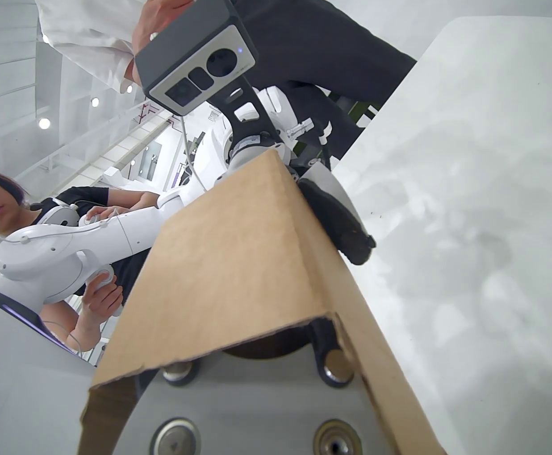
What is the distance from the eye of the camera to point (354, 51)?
1.510 ft

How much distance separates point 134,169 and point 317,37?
556.3 cm

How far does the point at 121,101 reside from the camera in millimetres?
4289

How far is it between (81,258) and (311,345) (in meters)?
0.500

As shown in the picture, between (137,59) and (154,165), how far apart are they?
566.8cm

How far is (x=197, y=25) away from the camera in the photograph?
0.098 m

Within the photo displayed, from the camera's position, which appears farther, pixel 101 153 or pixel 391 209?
pixel 101 153

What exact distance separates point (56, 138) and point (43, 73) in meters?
1.122

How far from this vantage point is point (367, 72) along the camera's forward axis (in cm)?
48.9

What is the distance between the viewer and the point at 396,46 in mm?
1338

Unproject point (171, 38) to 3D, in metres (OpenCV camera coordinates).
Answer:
(-0.057, -0.103, 0.103)

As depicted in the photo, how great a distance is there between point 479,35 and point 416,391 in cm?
52.3

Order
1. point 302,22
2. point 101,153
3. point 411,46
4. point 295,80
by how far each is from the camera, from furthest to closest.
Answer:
point 101,153, point 411,46, point 295,80, point 302,22

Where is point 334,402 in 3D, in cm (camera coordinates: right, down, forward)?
(1.4, 4.3, 5.2)

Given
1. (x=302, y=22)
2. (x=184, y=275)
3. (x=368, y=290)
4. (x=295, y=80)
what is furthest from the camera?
(x=295, y=80)

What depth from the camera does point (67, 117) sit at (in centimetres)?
345.3

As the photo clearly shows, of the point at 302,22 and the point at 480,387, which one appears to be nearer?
the point at 480,387

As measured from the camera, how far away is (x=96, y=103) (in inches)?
149.54

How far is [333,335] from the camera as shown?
2.51 inches

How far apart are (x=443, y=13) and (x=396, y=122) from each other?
1.449m

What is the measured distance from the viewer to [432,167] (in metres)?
0.314

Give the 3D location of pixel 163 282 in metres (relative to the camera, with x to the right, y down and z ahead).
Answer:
(-0.041, 0.020, 0.076)

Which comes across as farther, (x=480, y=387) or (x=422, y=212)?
(x=422, y=212)
